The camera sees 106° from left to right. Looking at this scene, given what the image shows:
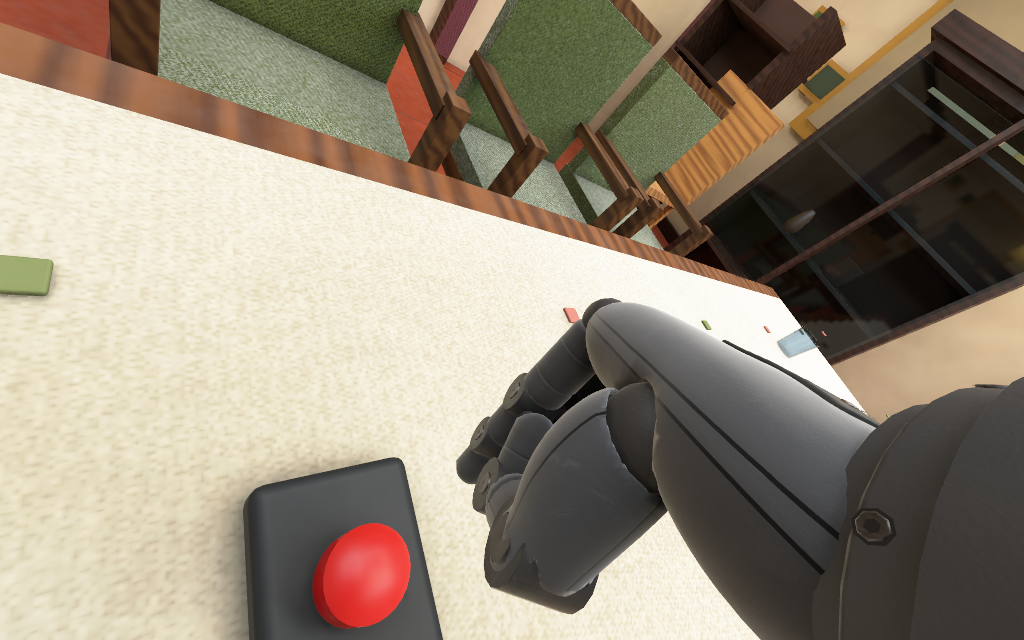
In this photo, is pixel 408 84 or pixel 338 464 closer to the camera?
pixel 338 464

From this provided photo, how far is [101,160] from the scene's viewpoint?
27.0cm

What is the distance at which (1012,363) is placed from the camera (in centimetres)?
239.3

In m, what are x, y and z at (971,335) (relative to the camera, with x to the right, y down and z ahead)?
(3.003, 0.101, 2.517)

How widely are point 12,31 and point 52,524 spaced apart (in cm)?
37.0

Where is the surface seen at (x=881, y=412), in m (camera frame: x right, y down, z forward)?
(2.699, 0.676, 2.814)

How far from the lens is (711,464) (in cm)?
6.1

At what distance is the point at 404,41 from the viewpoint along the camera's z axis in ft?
3.177

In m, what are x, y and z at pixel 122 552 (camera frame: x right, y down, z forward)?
(-0.182, 0.109, 0.180)

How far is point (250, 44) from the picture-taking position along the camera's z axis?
860mm

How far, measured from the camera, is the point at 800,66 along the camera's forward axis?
2344 mm

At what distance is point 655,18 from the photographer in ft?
10.583

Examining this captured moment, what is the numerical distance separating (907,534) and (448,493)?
28.8 cm

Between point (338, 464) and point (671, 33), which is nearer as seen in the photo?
point (338, 464)

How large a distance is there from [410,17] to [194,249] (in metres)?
1.012

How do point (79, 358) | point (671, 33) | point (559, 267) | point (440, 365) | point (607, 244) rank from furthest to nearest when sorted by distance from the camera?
1. point (671, 33)
2. point (607, 244)
3. point (559, 267)
4. point (440, 365)
5. point (79, 358)

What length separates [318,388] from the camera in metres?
0.275

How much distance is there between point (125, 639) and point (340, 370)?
165mm

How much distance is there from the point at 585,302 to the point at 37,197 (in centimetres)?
53.4

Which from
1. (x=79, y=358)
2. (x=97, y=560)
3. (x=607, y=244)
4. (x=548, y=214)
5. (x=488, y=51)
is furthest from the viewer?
(x=488, y=51)

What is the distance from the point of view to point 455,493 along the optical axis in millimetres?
295

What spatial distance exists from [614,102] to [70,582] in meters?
4.477

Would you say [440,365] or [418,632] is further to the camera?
[440,365]
